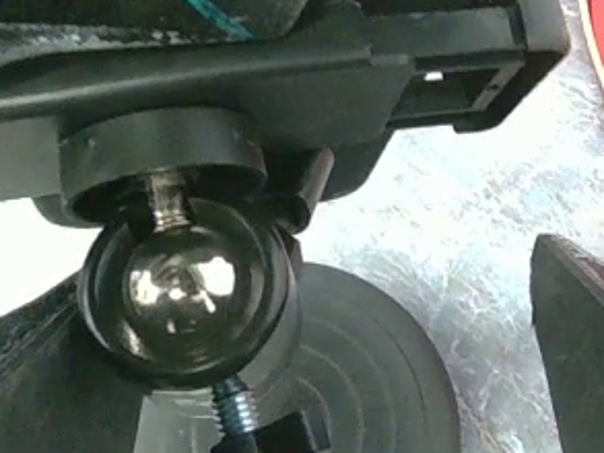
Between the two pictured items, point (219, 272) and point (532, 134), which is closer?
point (219, 272)

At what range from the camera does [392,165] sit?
295 millimetres

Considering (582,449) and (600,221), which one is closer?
(582,449)

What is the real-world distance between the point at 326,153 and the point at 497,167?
0.574 feet

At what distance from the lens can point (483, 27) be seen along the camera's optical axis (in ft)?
0.343

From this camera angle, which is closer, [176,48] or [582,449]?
[176,48]

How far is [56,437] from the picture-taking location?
3.96 inches

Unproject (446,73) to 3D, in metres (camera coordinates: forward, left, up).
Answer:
(0.119, -0.022, 0.023)

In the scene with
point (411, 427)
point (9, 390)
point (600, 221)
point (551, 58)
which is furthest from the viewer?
point (600, 221)

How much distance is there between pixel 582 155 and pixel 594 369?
0.195 metres

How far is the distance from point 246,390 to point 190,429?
17.6 cm

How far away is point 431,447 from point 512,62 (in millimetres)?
172

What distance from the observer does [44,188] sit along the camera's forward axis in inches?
4.74

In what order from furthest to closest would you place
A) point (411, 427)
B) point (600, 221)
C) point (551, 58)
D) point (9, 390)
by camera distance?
point (600, 221)
point (411, 427)
point (551, 58)
point (9, 390)

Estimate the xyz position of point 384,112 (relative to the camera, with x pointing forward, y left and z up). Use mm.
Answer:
(116, -12, 17)

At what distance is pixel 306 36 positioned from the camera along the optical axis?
0.324ft

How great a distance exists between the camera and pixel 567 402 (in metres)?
0.125

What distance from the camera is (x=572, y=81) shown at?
29.7cm

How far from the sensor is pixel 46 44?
8.5 centimetres

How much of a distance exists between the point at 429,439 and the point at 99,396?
0.523 feet

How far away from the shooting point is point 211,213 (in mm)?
105

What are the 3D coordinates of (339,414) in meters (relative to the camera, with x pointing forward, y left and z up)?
(0.262, -0.012, -0.059)

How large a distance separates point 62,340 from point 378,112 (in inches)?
2.04
